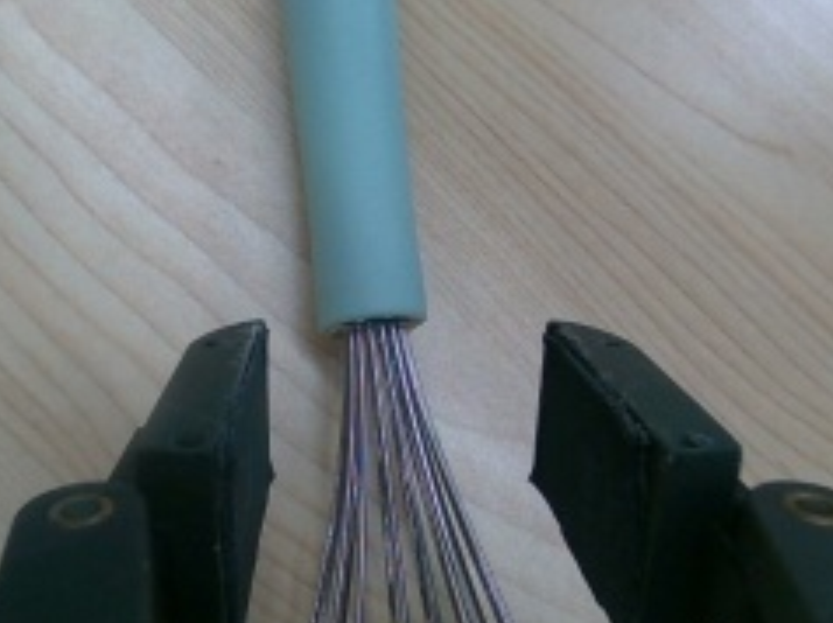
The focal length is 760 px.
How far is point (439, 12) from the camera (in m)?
0.186
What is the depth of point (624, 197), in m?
0.187
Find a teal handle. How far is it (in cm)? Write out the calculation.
Location: (351, 134)
Edge pixels: (299, 137), (403, 127)
Size in pixels = √((403 − 299)² + (137 − 127)²) = 104 px
True size ≈ 2.2 cm
Depth = focal length × true size ÷ size in pixels = 760 × 2.2 ÷ 104 = 16.1 cm
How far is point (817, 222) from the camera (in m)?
0.196
